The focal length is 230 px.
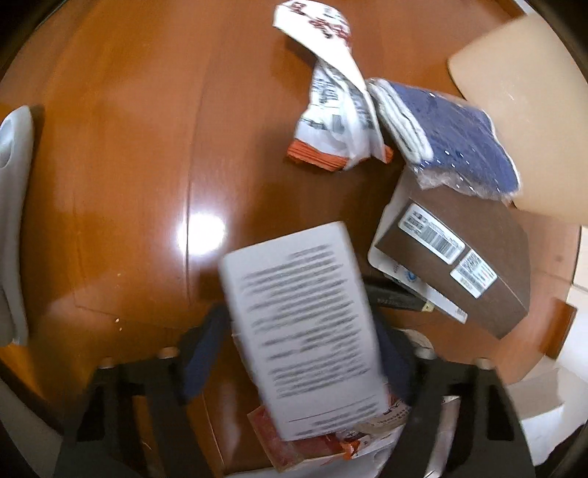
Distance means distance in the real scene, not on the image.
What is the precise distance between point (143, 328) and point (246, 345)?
0.112 m

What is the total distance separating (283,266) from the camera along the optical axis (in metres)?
0.092

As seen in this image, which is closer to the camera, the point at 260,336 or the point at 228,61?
the point at 260,336

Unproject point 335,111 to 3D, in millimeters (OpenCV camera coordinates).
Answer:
(25, -81, 113)

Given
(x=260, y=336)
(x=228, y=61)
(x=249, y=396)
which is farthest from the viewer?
(x=249, y=396)

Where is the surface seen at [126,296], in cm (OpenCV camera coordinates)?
(-12.4, 3.5, 13.1)

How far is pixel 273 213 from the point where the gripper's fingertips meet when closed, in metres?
0.059

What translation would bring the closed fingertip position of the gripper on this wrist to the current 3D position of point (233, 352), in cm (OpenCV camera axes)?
(-4.5, 4.3, 2.4)

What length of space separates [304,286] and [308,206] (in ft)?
0.212

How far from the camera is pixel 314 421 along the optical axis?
0.264 feet

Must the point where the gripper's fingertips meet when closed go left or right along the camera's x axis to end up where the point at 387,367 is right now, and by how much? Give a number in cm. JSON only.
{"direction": "right", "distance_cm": 4.1}

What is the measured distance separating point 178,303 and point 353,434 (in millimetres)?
182

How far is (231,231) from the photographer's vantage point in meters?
0.136

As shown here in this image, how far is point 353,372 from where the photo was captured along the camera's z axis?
85mm

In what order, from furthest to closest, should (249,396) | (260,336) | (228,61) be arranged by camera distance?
(249,396) > (228,61) > (260,336)

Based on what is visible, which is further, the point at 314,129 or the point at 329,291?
the point at 314,129

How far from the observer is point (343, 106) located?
0.361 feet

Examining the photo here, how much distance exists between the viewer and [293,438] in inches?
3.11

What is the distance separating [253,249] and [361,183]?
91mm

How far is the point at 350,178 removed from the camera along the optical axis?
14.0 cm

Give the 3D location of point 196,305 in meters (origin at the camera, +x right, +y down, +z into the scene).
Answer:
(-0.067, 0.038, 0.141)

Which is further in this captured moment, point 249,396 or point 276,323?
point 249,396

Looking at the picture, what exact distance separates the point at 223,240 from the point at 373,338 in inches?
4.01

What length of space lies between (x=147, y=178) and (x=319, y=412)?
0.164m

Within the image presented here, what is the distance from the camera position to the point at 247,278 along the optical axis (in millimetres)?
91

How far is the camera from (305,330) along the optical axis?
8.8 centimetres

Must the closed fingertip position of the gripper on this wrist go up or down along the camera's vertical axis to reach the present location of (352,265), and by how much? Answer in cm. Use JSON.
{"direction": "up", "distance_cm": 2.8}
